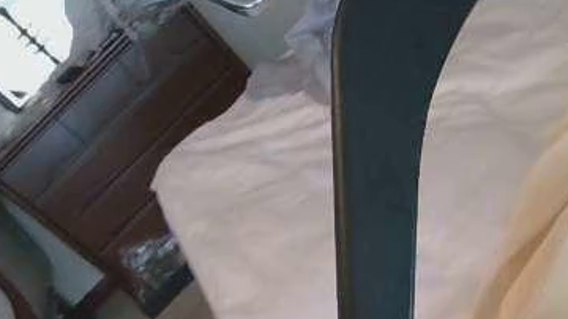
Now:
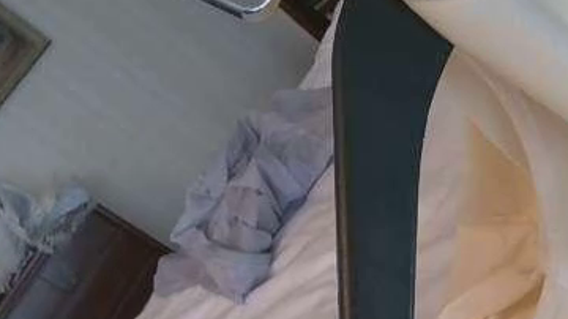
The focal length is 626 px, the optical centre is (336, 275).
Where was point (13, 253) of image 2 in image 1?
[98, 29]
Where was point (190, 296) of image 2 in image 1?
[286, 101]
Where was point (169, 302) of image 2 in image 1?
[261, 105]
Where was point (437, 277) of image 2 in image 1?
[565, 112]
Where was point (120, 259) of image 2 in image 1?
[198, 65]
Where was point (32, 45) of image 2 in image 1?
out of view
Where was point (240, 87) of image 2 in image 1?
out of view
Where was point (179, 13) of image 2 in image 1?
out of view
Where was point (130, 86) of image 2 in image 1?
out of view
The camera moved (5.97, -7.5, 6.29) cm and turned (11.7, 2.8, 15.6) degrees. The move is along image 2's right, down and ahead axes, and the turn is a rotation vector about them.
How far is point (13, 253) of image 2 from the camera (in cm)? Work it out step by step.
Match in image 1: (98, 29)
Lens distortion: small
With the camera's turn undone = (98, 29) rotated by (-11.7, -2.8, -15.6) degrees = (35, 236)
Shift in x = 35 − 13 = 22 px
Pixels from centre = 35 − 336 = -301 px
Depth = (focal length × move right − pixels from centre × move ahead) / shift = (626 × 5.97 − (-301) × 6.29) / 22 = (3737.22 − (-1893.29)) / 22 = 5630.51 / 22 = 255.9 cm
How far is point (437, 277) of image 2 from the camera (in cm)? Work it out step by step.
Match in image 1: (565, 112)
Lens distortion: small
With the camera's turn undone = (565, 112) rotated by (-11.7, -2.8, -15.6) degrees = (491, 195)
Shift in y = 195 − 277 = -82 px
Pixels from centre = 195 − 275 = -80 px
Depth = (focal length × move down − pixels from centre × move ahead) / shift = (626 × (-7.5) − (-80) × 6.29) / (-82) = (-4695 − (-503.2)) / (-82) = -4191.8 / (-82) = 51.1 cm
